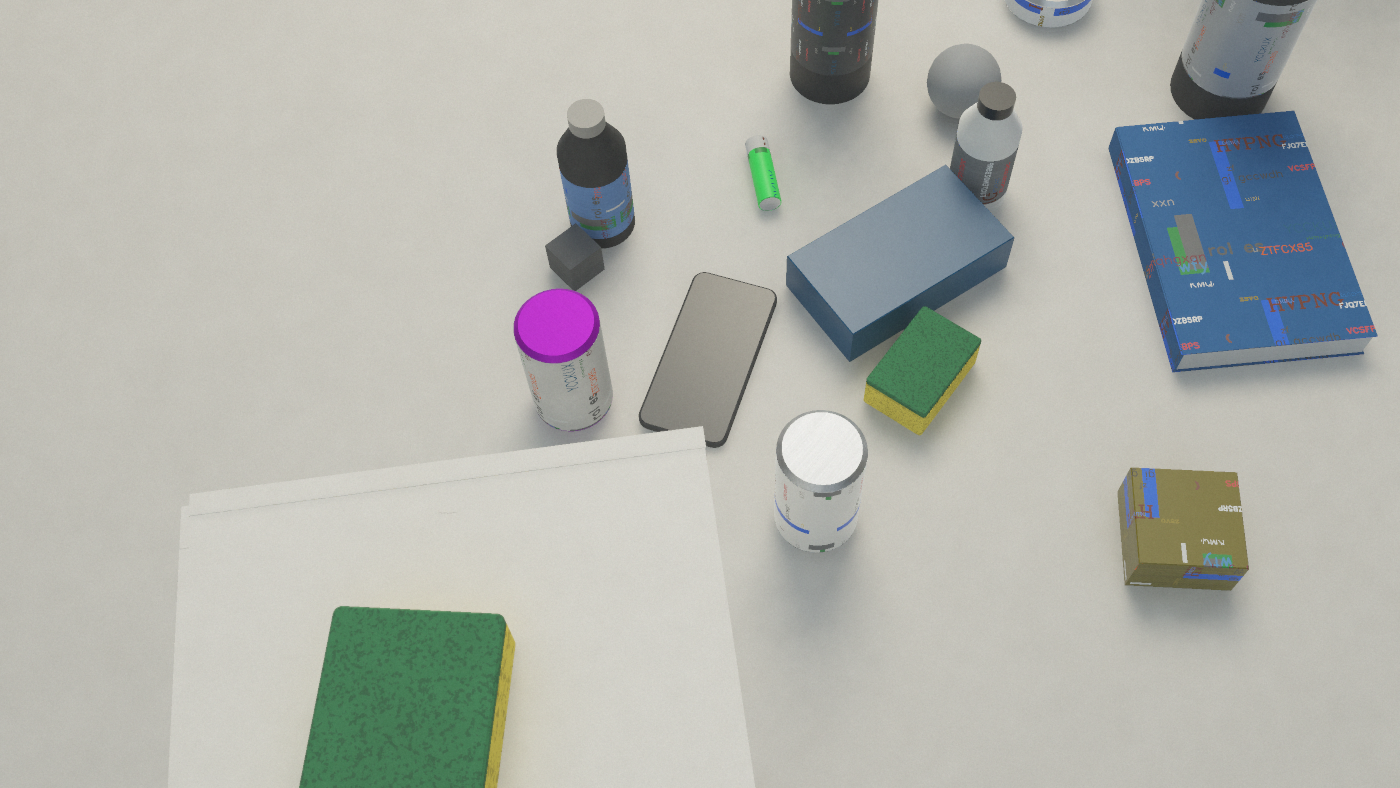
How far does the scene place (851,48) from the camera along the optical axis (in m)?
1.252

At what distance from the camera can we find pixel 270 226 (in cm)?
127.0

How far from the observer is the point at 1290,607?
3.511ft

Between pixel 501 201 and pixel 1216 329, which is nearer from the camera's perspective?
pixel 1216 329

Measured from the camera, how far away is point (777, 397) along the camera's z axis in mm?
1170

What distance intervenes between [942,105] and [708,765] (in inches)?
33.86

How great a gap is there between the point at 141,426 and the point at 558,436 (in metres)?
0.350

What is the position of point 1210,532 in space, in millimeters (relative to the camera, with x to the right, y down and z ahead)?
(380, 103, 1051)

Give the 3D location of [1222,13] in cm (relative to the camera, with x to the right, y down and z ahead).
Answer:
(44.0, -32.0, 118.7)

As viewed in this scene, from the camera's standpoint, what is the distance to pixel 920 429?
113.8 centimetres

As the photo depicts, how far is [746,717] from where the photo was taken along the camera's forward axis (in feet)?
3.425

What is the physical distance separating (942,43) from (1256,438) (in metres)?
0.477

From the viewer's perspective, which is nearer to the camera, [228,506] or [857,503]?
[228,506]

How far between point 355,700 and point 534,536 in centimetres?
10.2

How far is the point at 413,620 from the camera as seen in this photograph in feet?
1.773

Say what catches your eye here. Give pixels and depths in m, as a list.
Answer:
- box (897, 261): 1.175 m

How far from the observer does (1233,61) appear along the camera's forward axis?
1215 mm

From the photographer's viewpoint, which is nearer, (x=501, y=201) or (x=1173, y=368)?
(x=1173, y=368)
